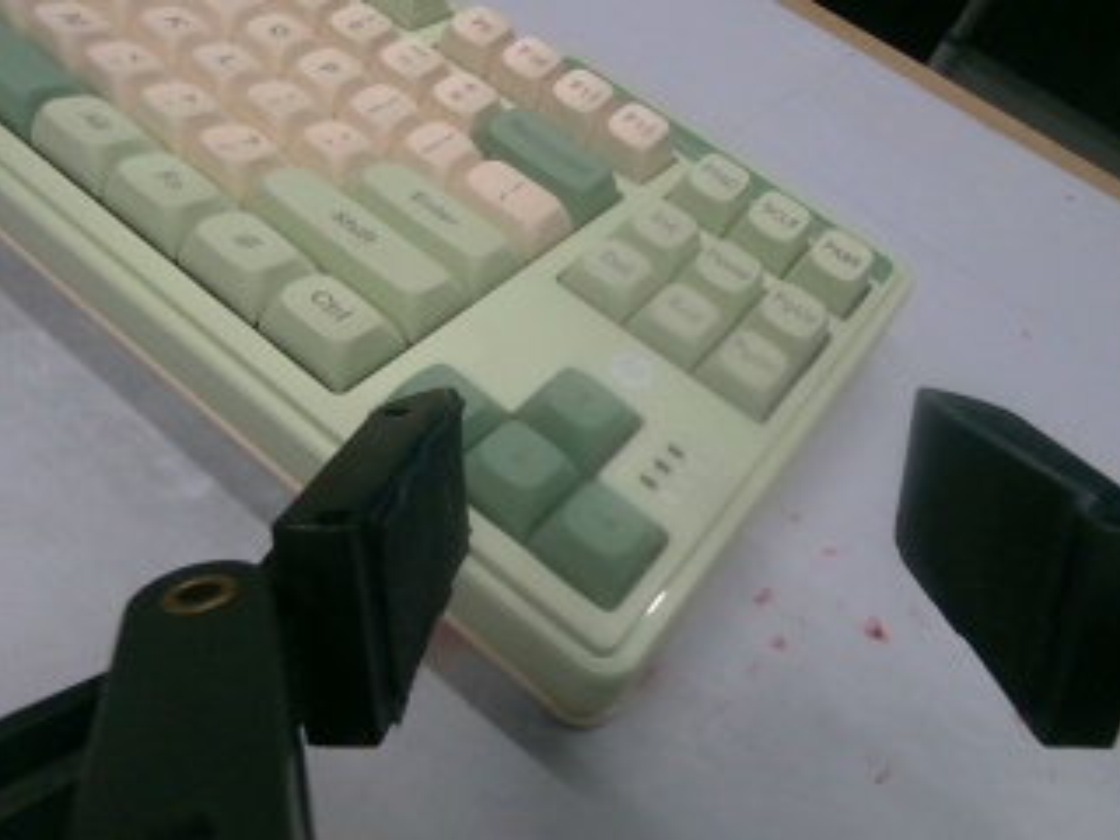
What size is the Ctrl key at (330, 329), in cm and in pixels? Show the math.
True span ≈ 2.2 cm
Opposite edges: (284, 291), (375, 368)
Apparent span = √((375 - 284)² + (368 - 291)²) = 119 px
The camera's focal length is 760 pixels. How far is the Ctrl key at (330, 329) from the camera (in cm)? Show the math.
Distance = focal length · true span / apparent span = 760 · 2.2 / 119 = 14.1 cm
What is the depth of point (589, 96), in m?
0.207
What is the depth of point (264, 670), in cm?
5.8
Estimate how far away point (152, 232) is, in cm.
15.3
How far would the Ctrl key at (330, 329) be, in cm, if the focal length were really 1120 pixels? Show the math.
Distance = focal length · true span / apparent span = 1120 · 2.2 / 119 = 20.7 cm
